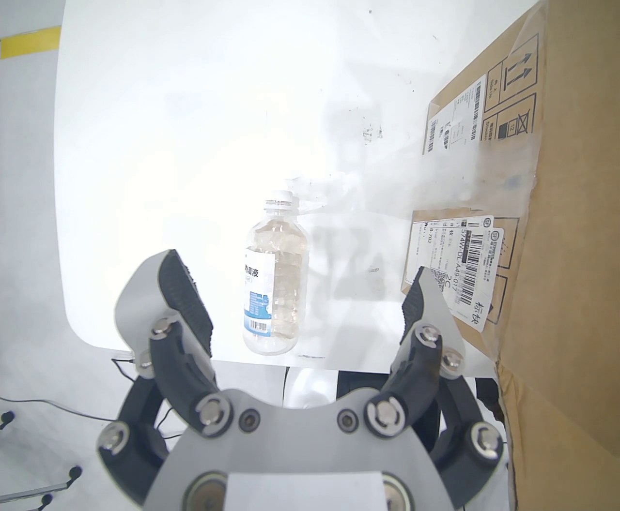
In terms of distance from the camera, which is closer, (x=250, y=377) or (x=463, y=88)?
(x=463, y=88)

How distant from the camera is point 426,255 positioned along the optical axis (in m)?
0.246

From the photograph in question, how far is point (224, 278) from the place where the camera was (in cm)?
30.7

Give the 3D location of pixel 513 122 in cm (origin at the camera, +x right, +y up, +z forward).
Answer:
(14.1, 9.0, 14.2)

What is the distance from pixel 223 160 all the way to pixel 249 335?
0.695 feet

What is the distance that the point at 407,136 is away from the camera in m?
0.274

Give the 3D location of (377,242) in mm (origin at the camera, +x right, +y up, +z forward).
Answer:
(97, 20, 296)

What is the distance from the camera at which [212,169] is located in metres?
0.284

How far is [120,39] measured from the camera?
256 mm

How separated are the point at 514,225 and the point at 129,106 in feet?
1.344

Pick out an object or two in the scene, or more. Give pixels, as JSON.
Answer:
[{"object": "clear bottle", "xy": [272, 300]}]

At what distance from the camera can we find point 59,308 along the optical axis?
0.945 meters

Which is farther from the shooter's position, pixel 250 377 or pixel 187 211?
pixel 250 377

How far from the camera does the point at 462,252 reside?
0.617ft

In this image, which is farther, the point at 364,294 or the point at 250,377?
the point at 250,377

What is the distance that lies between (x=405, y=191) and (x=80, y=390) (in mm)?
1557

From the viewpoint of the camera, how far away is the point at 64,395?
101.7 cm

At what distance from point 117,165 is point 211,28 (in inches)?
7.97
